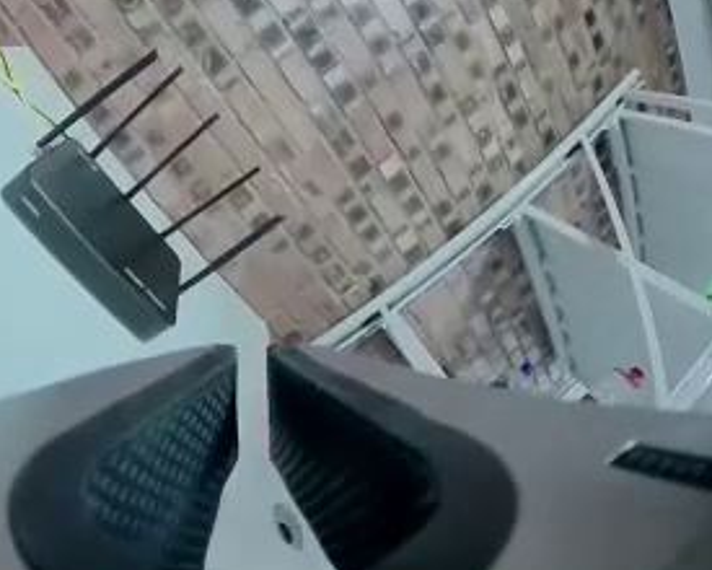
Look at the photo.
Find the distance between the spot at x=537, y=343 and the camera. around 150.6 cm
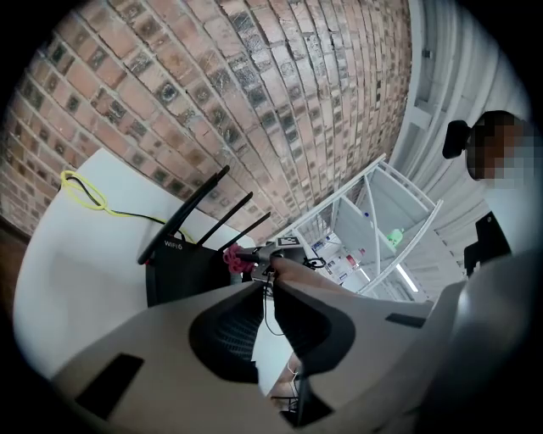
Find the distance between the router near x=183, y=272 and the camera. around 20.4 cm
